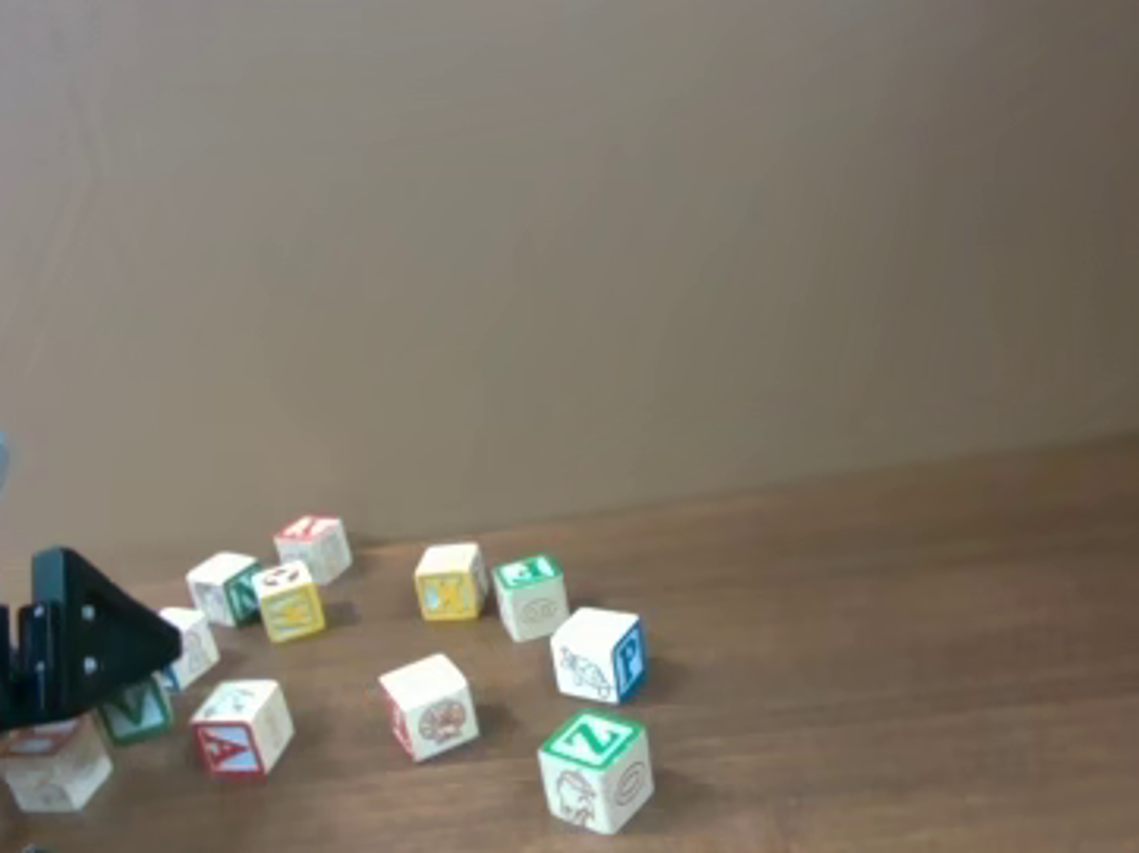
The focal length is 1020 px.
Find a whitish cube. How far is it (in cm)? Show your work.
Location: (602, 637)
Edges: (552, 654), (643, 654)
Apparent span = 643 − 552 = 91 px
Physical span ≈ 4.0 cm
Depth = focal length × physical span ÷ apparent span = 1020 × 4.0 ÷ 91 = 44.8 cm
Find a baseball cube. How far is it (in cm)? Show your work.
Location: (596, 760)
Edges: (596, 716), (596, 829)
Apparent span = 829 − 716 = 113 px
Physical span ≈ 4.1 cm
Depth = focal length × physical span ÷ apparent span = 1020 × 4.1 ÷ 113 = 37.0 cm
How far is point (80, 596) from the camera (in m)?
0.389
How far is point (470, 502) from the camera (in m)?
0.636
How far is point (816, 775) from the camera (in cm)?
38.5
